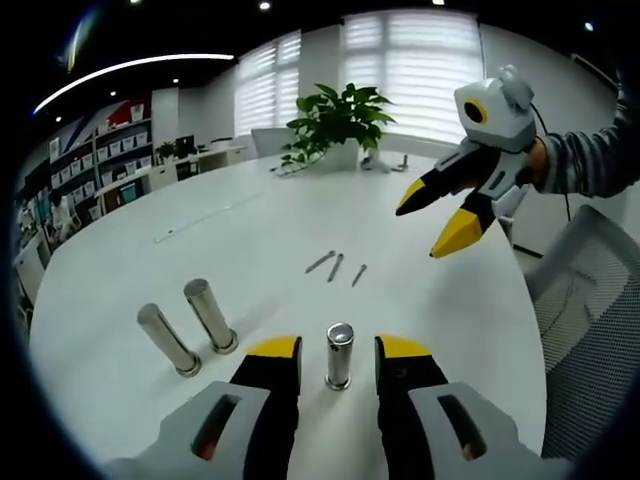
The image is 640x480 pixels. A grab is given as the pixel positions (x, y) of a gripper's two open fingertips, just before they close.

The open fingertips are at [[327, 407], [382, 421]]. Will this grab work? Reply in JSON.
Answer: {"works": false, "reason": "misses"}

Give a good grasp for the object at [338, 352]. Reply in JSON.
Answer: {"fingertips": [[321, 328], [359, 399]]}

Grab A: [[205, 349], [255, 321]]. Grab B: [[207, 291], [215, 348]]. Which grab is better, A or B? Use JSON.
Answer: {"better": "B", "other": "misses"}

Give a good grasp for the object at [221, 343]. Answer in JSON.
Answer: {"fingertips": [[187, 329], [233, 305]]}

